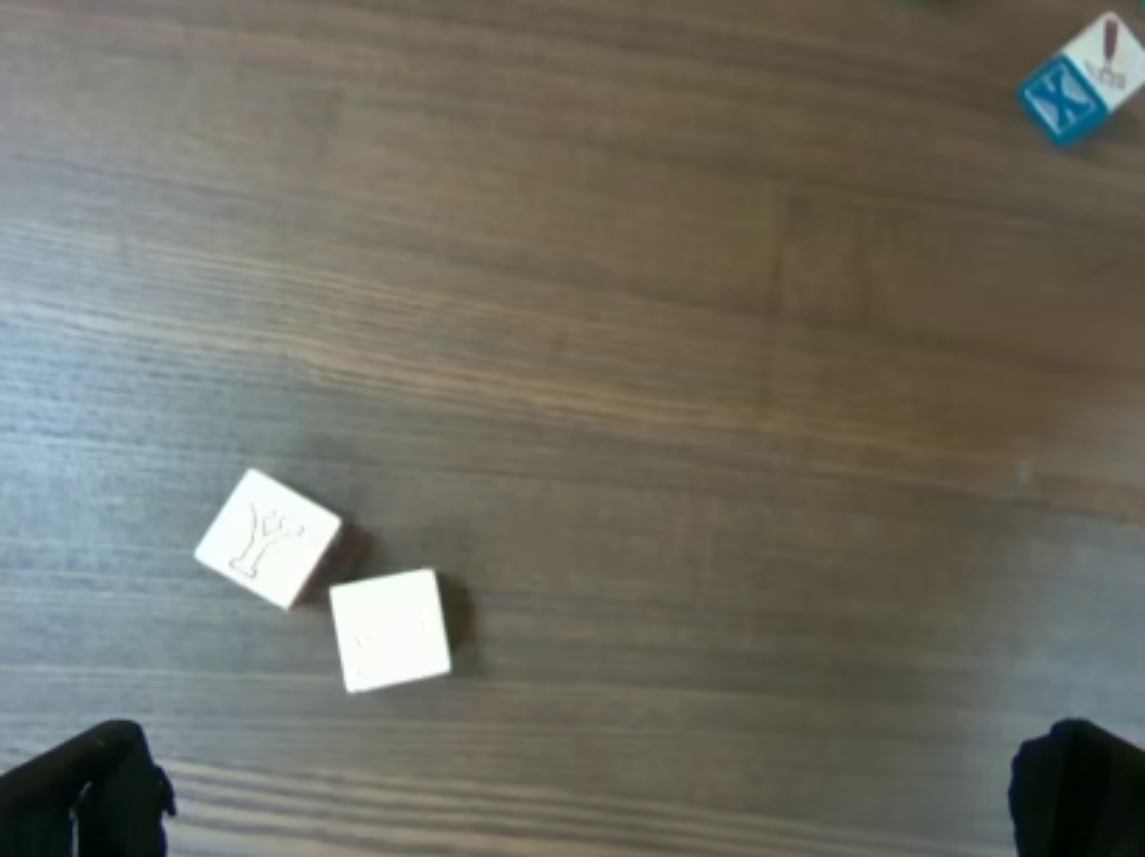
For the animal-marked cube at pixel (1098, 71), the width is 2.9 cm.
